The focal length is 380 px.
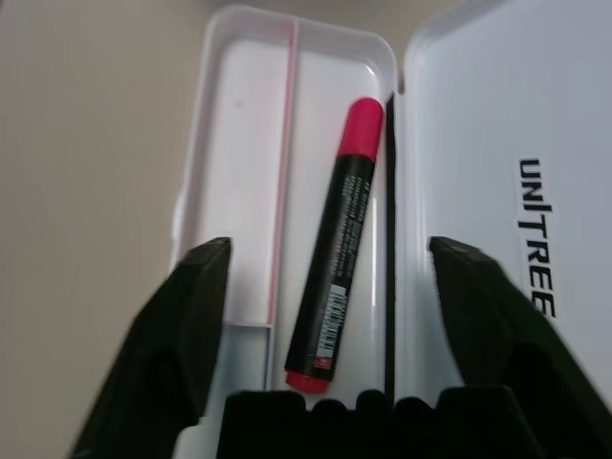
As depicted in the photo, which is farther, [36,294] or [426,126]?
[426,126]

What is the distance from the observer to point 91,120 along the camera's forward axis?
0.492 ft

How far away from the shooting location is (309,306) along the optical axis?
0.452ft

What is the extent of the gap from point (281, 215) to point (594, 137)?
109 millimetres

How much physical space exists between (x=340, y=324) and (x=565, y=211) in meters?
0.083

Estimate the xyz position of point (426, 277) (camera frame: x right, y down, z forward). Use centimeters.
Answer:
(4.9, 1.9, 14.6)

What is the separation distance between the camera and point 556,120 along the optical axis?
0.126 meters

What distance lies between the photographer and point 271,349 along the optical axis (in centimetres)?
13.7

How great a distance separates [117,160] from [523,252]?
153 millimetres

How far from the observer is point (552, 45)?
0.436ft

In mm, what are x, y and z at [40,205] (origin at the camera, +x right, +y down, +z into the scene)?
(-96, -9, 139)

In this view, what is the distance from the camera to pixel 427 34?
0.167 m

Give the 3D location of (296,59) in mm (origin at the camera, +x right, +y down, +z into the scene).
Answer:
(-1, -78, 173)

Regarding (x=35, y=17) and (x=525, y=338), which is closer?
(x=525, y=338)

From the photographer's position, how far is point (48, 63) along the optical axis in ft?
0.499

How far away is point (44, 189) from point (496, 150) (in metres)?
0.170

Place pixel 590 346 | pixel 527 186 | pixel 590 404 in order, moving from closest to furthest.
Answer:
1. pixel 590 404
2. pixel 590 346
3. pixel 527 186

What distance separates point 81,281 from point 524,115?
171mm

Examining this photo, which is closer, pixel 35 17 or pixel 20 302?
pixel 20 302

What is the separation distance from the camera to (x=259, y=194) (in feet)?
0.503

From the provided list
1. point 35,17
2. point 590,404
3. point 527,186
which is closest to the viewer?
point 590,404

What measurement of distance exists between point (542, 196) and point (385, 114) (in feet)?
0.247

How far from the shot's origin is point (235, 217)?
0.489ft
